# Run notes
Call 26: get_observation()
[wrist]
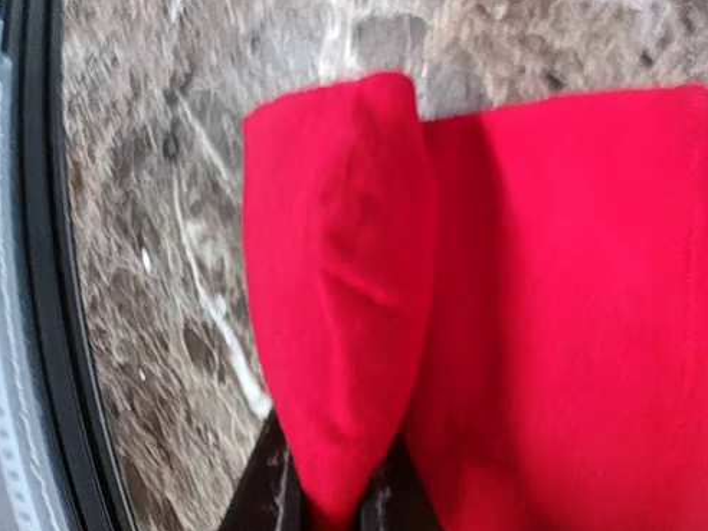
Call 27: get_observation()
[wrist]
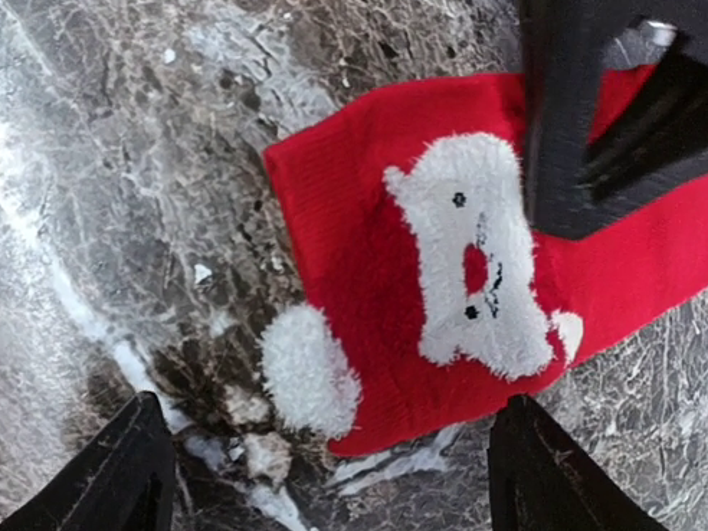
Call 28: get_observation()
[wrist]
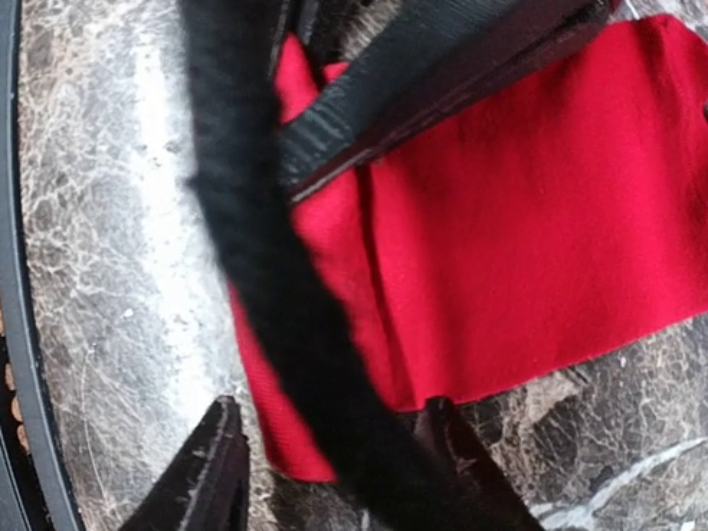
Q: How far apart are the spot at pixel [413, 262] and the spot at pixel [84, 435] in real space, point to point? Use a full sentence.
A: The actual distance between the spot at pixel [413, 262] and the spot at pixel [84, 435] is close to 0.092 m.
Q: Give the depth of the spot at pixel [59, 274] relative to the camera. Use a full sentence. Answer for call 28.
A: The spot at pixel [59, 274] lies at roughly 0.108 m from the camera.
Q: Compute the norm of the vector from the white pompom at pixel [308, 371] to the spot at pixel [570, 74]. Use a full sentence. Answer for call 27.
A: The white pompom at pixel [308, 371] and the spot at pixel [570, 74] sit about 0.075 m from each other.
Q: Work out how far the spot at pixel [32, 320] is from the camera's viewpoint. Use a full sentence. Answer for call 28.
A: The camera sees the spot at pixel [32, 320] at a depth of 0.107 m.
